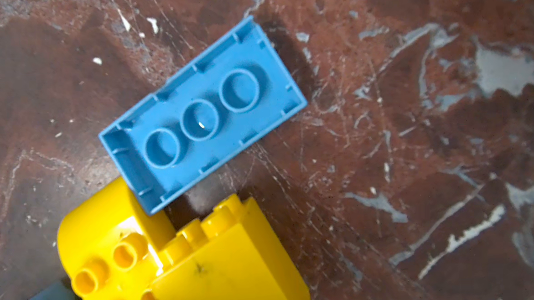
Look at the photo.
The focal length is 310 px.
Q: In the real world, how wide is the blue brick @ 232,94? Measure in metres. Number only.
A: 0.032
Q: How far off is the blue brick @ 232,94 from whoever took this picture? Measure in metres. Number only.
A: 0.100
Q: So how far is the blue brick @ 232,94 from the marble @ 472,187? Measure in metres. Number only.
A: 0.086
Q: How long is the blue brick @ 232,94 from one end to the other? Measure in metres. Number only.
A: 0.064
